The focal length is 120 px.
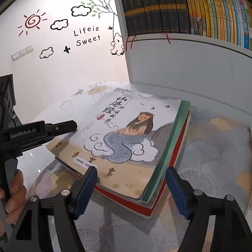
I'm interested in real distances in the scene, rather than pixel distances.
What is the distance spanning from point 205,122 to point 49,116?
1.521 ft

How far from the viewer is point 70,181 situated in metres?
0.146

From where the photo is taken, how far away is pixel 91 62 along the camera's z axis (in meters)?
1.401

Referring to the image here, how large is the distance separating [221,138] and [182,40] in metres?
0.270

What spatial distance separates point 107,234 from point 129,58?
0.465m

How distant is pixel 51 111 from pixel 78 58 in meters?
1.189

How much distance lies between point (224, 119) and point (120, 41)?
204.7cm

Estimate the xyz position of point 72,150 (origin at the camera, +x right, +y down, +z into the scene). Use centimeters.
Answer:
(-7.4, 3.3, 15.0)

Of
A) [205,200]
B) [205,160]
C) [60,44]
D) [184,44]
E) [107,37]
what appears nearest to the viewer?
[205,200]

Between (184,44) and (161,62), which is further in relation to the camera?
(161,62)

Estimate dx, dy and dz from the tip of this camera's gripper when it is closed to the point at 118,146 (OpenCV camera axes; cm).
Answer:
(-1.5, -2.2, 2.2)

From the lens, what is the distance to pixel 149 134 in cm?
15.5

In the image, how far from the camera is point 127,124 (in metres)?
0.182

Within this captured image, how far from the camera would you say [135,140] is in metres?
0.152

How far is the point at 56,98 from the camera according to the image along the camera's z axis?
3.936 ft

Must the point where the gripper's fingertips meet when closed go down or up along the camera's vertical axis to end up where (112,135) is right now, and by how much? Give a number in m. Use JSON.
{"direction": "up", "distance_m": 0.035}

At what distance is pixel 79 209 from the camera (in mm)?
60

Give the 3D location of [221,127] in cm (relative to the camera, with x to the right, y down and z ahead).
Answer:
(19.6, -0.2, 18.9)

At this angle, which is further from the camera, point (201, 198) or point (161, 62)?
point (161, 62)

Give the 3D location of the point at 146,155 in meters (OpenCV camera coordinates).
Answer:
(0.022, 0.032, 0.129)

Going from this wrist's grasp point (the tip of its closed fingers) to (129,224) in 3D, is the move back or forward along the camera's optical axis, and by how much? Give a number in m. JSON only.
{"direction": "back", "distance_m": 0.029}

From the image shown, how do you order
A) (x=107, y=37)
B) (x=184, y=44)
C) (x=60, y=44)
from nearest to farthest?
(x=184, y=44), (x=60, y=44), (x=107, y=37)

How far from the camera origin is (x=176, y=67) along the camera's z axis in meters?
0.304

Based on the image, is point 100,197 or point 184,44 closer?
point 100,197

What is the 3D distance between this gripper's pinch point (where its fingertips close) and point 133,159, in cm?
1.1

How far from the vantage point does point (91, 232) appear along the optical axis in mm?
90

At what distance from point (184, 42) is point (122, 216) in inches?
15.50
